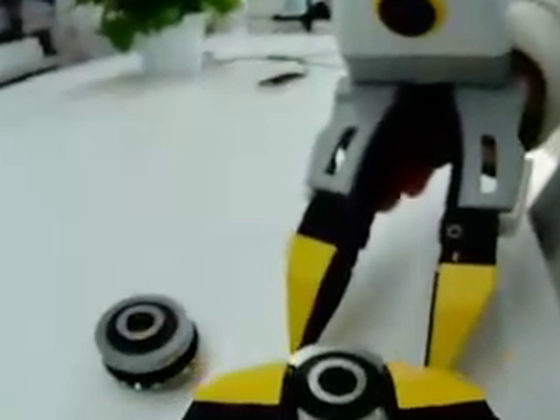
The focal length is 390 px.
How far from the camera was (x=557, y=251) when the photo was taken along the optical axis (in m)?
0.232

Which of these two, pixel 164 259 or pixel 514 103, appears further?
pixel 164 259

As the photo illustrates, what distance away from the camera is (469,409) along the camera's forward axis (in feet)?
0.253

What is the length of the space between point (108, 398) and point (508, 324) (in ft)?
0.585

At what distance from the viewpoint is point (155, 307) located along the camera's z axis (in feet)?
0.511

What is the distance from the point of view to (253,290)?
7.66 inches

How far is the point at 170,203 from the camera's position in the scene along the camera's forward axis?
10.93 inches

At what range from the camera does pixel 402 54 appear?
5.72 inches

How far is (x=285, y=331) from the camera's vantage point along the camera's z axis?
16.9 cm

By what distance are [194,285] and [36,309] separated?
0.090 metres

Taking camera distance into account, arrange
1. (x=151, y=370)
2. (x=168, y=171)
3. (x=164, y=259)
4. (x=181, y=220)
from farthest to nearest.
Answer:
1. (x=168, y=171)
2. (x=181, y=220)
3. (x=164, y=259)
4. (x=151, y=370)

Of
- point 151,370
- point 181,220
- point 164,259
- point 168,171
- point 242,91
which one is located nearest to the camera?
point 151,370

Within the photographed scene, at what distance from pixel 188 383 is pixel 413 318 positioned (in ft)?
0.339

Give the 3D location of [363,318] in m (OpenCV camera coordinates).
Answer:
(0.037, 0.051, 0.175)

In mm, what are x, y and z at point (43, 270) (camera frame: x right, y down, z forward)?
(-143, 38, 206)

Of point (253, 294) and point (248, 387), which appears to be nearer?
point (248, 387)

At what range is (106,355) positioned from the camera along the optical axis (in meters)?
0.133

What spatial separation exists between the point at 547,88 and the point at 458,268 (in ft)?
0.423

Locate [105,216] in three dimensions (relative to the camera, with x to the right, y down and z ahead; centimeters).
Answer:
(-12.5, 0.6, 26.2)

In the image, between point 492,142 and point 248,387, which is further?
point 492,142

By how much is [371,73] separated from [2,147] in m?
0.470

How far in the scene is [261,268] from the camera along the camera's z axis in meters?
0.211

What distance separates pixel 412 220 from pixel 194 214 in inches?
5.69
